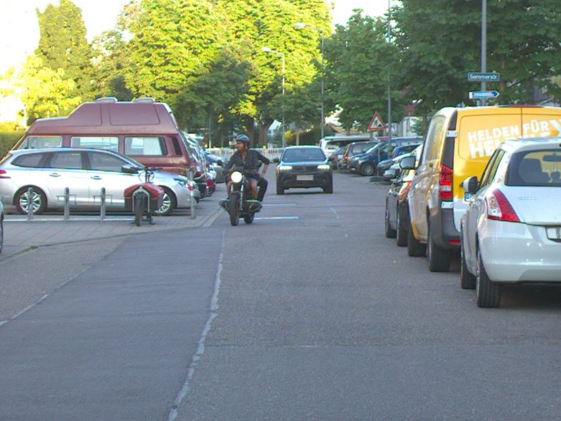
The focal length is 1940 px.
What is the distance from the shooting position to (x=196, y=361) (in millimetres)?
12599

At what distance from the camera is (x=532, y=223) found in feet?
53.1

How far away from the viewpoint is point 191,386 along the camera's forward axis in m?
11.3

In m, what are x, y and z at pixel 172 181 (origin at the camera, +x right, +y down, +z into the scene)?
(-2.06, -0.54, 37.03)

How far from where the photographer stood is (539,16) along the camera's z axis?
51.3 meters

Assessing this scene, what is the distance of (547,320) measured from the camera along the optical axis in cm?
1563

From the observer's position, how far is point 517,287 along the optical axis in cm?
1660

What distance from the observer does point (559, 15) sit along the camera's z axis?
5068 centimetres

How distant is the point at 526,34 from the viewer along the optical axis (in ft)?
170

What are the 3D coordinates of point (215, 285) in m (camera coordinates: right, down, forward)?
(-0.65, 0.75, 19.44)

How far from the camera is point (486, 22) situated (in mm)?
51630
